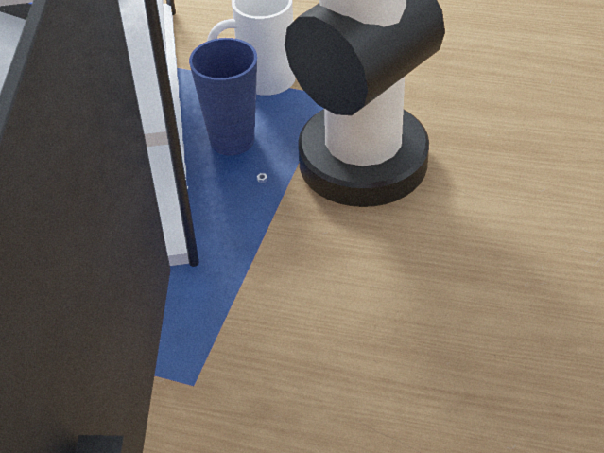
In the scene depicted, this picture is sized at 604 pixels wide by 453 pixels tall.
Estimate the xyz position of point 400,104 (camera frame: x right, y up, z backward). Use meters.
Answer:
(0.097, 0.121, -1.018)

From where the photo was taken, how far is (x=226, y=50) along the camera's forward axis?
1.083m

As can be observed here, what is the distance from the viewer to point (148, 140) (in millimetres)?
890

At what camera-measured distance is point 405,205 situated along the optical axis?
105.7 cm

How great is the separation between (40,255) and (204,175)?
60.9 centimetres

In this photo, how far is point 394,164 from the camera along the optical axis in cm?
104.9

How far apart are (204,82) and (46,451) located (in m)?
0.593

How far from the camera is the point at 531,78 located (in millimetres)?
1190

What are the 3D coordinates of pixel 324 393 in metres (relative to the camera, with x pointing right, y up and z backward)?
(0.020, -0.147, -0.903)

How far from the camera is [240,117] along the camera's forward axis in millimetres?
1076

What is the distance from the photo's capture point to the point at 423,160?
1056mm

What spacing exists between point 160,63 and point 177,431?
313 millimetres

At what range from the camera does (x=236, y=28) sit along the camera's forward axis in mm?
1139

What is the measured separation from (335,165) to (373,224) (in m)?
0.072
